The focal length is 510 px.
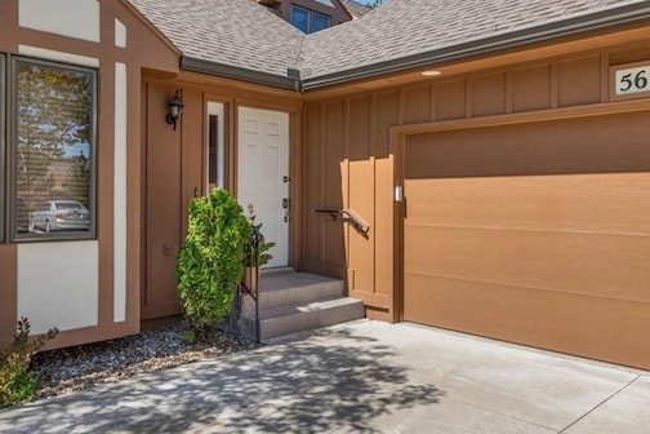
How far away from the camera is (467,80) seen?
18.0 feet

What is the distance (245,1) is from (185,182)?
437cm

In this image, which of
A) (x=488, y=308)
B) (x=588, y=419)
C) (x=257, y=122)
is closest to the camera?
(x=588, y=419)

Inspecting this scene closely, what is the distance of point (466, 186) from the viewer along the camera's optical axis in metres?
5.67

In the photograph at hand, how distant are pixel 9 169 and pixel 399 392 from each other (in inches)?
141

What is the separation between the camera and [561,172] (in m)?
5.00

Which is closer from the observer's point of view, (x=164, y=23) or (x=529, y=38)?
(x=529, y=38)

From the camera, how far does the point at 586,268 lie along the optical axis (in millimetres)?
4862

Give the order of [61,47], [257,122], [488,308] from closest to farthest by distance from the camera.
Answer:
[61,47] → [488,308] → [257,122]

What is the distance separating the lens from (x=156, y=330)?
556cm

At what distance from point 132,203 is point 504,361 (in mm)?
3779

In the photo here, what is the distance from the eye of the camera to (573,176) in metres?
4.93

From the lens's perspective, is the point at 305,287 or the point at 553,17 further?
the point at 305,287

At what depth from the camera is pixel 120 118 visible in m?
4.71

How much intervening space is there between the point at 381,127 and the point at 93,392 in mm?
4191

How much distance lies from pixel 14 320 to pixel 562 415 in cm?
423

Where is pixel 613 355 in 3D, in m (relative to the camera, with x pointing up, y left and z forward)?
(-1.22, -2.54, 4.72)

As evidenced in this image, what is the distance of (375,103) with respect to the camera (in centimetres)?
630

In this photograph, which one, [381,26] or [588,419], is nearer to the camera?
[588,419]

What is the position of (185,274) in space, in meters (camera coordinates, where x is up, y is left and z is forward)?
(-0.57, 1.39, 5.04)

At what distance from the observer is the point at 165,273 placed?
5.70m

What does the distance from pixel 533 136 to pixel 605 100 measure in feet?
2.39

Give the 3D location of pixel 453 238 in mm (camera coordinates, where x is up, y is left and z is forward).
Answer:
(-233, -1414, 5772)
